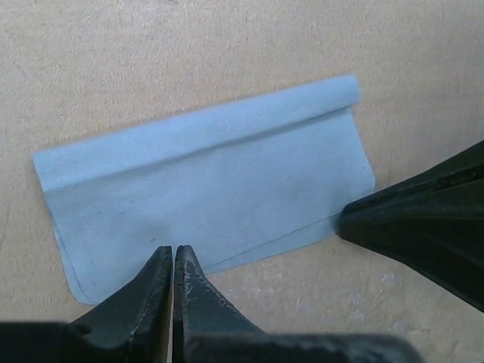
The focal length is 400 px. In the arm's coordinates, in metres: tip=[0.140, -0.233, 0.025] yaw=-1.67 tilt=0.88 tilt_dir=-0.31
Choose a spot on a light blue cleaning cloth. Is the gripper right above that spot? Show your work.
Light blue cleaning cloth: pixel (246, 180)
Where the gripper would land: (167, 250)
Gap right in the image ≈ 0.034 m
Gap up in the image ≈ 0.030 m
Image right, in the arm's axes = (cos(yaw), sin(yaw)) = (cos(-1.67), sin(-1.67)) = (-0.099, -0.995)
Image up, in the arm's axes = (-sin(yaw), cos(yaw)) = (0.995, -0.099)
Move = gap right * image right + gap up * image up = 0.034 * (-0.099, -0.995) + 0.030 * (0.995, -0.099) = (0.026, -0.037) m
Goal = tip + move = (0.140, -0.233) + (0.026, -0.037) = (0.166, -0.270) m
Length of the move = sqrt(0.026^2 + (-0.037)^2) = 0.045 m
Lined up (within 0.02 m)? 0.045 >= 0.02, so no
